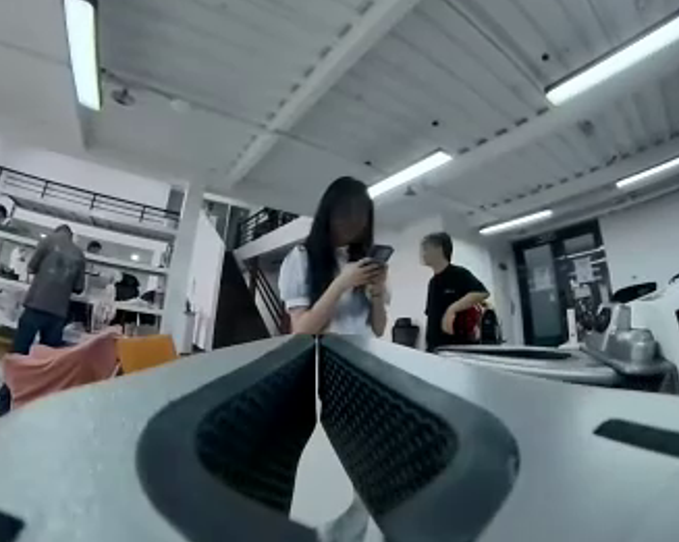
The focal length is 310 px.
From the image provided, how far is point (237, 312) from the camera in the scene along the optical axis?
618.5cm

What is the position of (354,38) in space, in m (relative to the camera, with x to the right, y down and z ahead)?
(0.125, -1.506, 1.673)

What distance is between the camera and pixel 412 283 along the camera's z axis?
5314 mm

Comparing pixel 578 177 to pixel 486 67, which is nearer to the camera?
pixel 486 67

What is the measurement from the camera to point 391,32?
1.729m

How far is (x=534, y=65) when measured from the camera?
1958 mm

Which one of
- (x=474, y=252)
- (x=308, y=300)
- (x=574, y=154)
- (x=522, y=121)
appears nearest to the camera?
(x=308, y=300)

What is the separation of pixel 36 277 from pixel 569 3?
4454mm

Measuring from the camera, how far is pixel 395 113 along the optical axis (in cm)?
265.7

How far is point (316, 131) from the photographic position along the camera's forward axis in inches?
117.27

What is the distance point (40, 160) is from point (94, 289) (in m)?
5.205

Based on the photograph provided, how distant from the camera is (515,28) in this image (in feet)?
5.315

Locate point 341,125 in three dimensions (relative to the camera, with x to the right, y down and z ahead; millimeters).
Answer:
(37, -1433, 2870)

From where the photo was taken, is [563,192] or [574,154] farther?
[563,192]

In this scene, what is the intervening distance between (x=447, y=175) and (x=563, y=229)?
11.975 feet

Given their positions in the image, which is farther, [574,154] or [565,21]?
[574,154]

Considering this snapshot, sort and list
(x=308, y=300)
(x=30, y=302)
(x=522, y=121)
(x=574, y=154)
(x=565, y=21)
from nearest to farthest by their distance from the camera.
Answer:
(x=308, y=300)
(x=565, y=21)
(x=30, y=302)
(x=522, y=121)
(x=574, y=154)

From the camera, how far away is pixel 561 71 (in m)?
1.992

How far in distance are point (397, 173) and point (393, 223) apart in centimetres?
264.4

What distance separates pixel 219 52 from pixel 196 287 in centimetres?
525.3

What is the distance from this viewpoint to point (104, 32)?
4.921 feet

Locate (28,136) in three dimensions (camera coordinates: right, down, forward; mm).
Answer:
(-3950, -1432, 2594)

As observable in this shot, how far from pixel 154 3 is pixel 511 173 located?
14.565 feet
